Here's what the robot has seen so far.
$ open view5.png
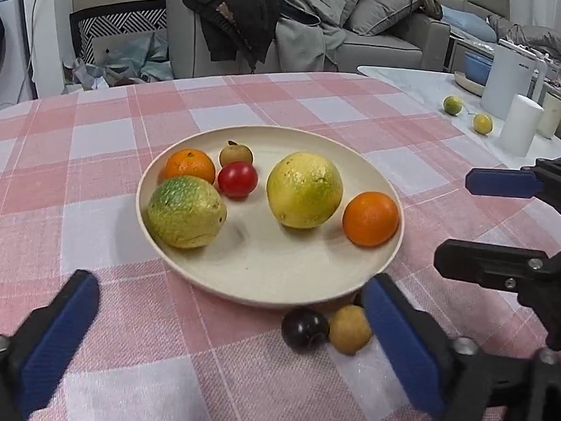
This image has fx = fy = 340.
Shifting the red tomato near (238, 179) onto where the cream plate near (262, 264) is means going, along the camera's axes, 1.5cm right, 5.5cm down and 4.0cm back.
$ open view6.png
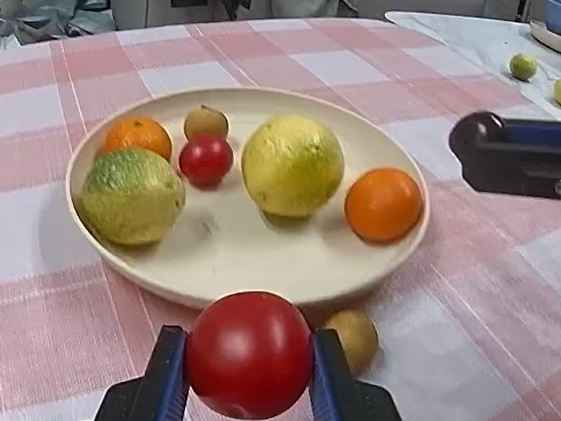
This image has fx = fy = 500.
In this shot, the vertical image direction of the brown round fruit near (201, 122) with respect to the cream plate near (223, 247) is up.
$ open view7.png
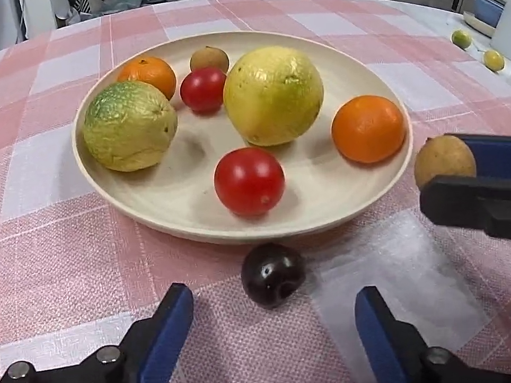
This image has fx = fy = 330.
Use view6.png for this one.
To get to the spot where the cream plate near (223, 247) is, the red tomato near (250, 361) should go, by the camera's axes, 1.4cm left, 1.5cm up and 14.7cm forward.
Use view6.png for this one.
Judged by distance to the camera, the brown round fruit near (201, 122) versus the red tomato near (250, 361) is farther.
